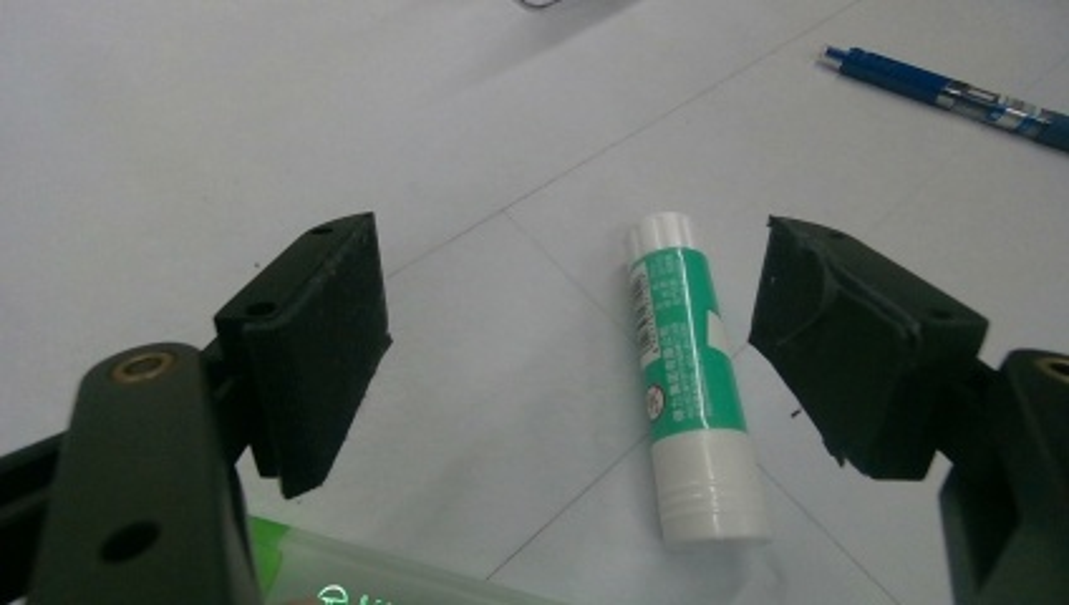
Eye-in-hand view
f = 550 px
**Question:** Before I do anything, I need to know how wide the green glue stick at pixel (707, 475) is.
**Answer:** Best guess: 2.3 cm.

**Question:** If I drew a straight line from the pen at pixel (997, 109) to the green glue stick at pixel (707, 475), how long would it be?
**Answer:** Around 23.1 cm.

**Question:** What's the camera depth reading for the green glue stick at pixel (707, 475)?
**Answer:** 13.1 cm from the camera.

